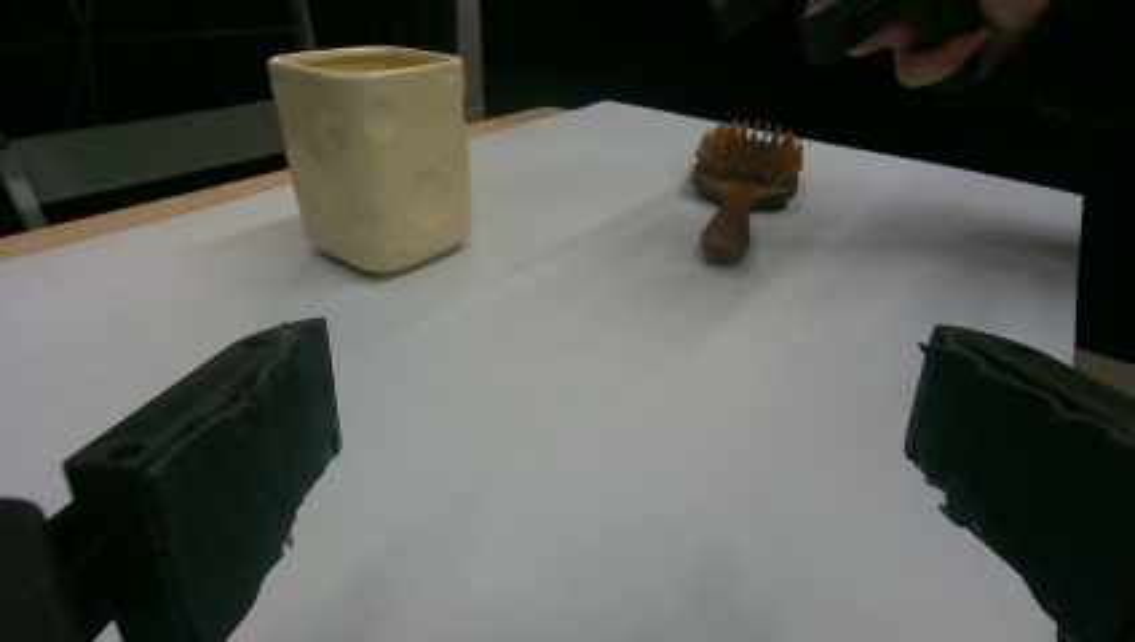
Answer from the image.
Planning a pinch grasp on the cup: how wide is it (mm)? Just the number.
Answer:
99
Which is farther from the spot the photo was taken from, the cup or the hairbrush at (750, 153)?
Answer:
hairbrush
